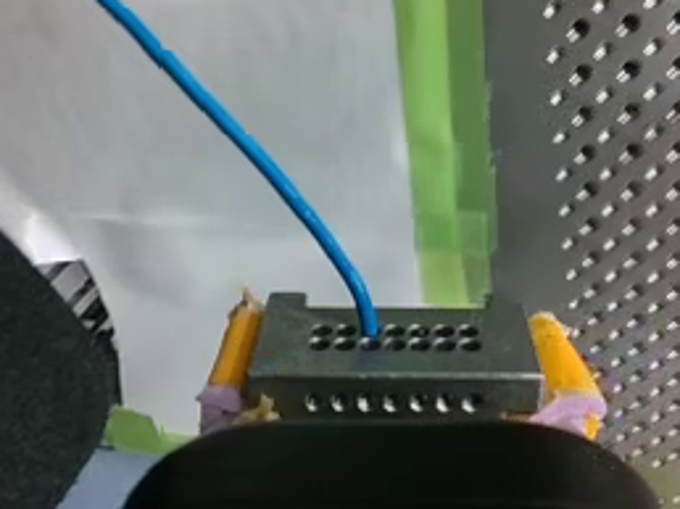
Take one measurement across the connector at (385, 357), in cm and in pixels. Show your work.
True span ≈ 4.1 cm
Endpoints: (254, 357), (536, 357)
Apparent span = 536 - 254 = 282 px
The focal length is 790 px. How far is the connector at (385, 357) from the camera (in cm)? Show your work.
Distance from the camera = focal length · true span / apparent span = 790 · 4.1 / 282 = 11.5 cm
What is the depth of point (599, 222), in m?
0.392
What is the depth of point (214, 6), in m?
0.395
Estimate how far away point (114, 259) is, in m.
0.557
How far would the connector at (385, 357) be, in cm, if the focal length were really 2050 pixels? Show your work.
Distance from the camera = focal length · true span / apparent span = 2050 · 4.1 / 282 = 29.8 cm
